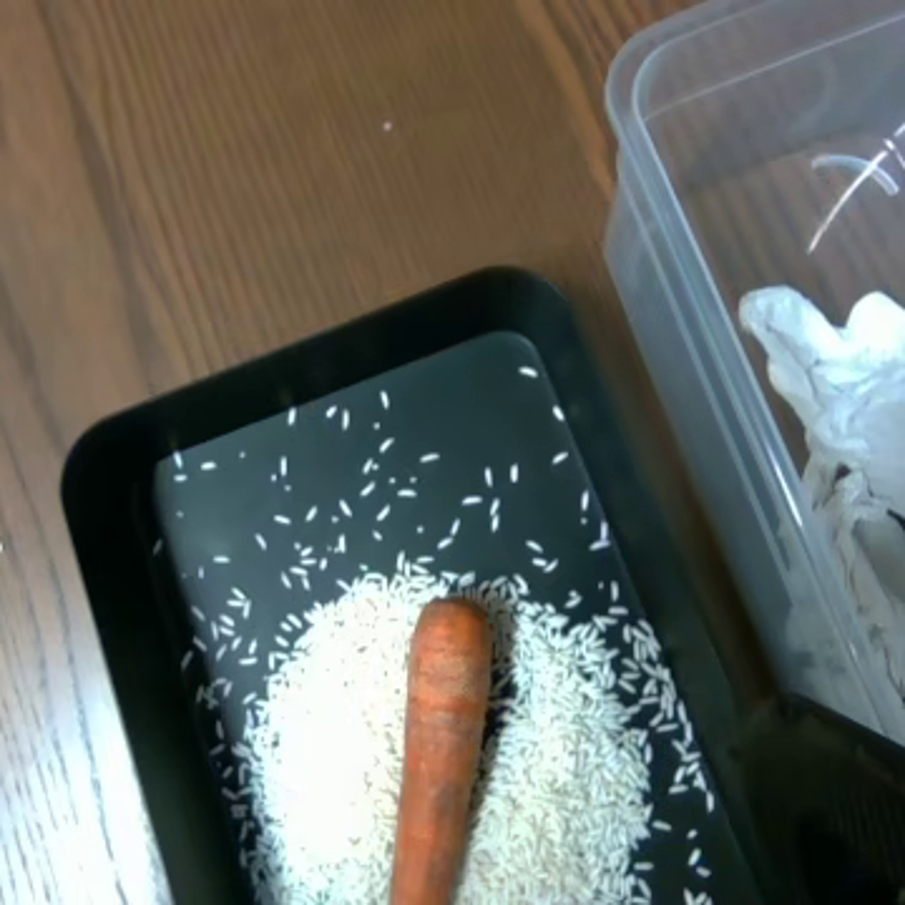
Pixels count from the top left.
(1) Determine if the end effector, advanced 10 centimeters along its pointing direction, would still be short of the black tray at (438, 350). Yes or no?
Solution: Yes
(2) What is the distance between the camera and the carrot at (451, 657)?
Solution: It's roughly 26.6 centimeters from the lens.
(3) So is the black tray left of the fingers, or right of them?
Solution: Looks like right.
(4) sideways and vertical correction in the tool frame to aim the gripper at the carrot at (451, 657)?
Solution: In the gripper's frame, pointing the fingers straight at the carrot at (451, 657) calls for a shift of 3.2 centimeters to the right and 10.5 centimeters down.
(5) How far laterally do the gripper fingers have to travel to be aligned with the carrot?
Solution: Looks like 3.2 centimeters to the right.
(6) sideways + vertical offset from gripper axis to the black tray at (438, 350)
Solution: Move the gripper 3.3 centimeters to the right and 2.9 centimeters down.
